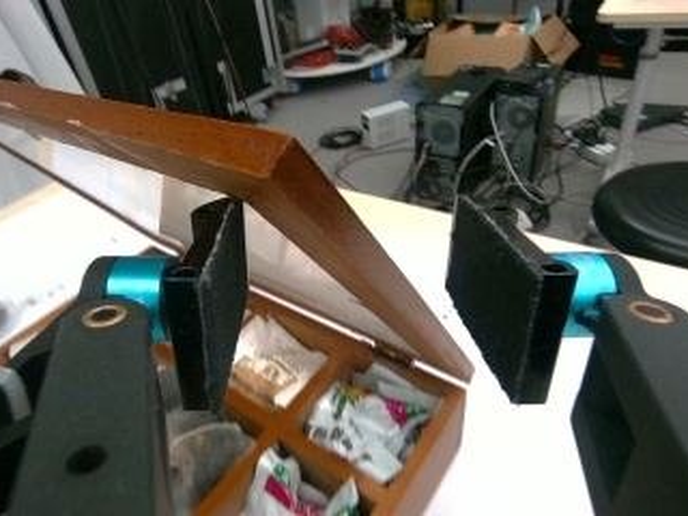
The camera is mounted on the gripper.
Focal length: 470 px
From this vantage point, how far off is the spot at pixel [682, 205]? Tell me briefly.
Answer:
The depth of the spot at pixel [682, 205] is 78.6 centimeters.
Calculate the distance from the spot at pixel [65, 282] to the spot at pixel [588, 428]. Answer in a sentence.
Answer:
Measured point to point, the spot at pixel [65, 282] and the spot at pixel [588, 428] are 45.3 centimeters apart.
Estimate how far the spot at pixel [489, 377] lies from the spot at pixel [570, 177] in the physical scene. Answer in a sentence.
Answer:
The segment joining the spot at pixel [570, 177] and the spot at pixel [489, 377] has a length of 164.7 centimeters.
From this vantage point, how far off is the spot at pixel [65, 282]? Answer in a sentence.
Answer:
The spot at pixel [65, 282] has a depth from the camera of 41.7 centimeters.
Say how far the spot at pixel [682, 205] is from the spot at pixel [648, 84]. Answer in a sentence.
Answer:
The distance separating the spot at pixel [682, 205] and the spot at pixel [648, 84] is roughly 81.1 centimeters.
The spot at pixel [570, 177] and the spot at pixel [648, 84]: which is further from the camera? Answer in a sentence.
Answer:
Looking at the spot at pixel [570, 177] and the spot at pixel [648, 84], the one further back is the spot at pixel [570, 177].
